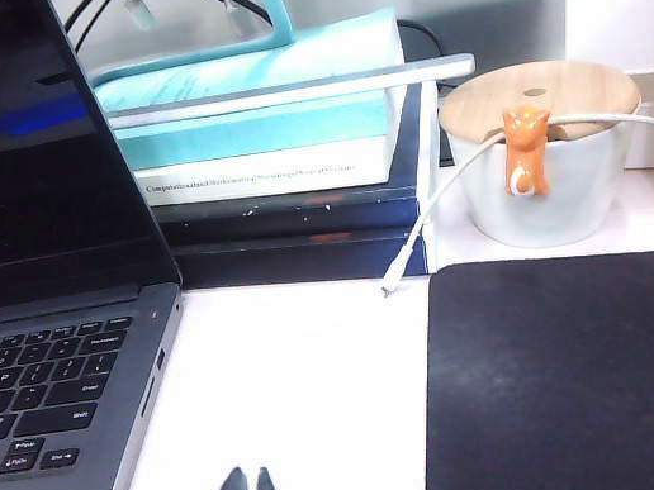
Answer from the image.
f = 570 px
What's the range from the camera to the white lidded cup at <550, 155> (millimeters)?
304
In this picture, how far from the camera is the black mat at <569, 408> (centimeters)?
25.3
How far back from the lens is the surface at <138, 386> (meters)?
0.300
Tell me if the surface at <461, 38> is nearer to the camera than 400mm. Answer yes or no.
No.
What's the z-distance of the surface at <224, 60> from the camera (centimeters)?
46.7
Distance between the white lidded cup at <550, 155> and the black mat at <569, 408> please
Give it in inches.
5.0
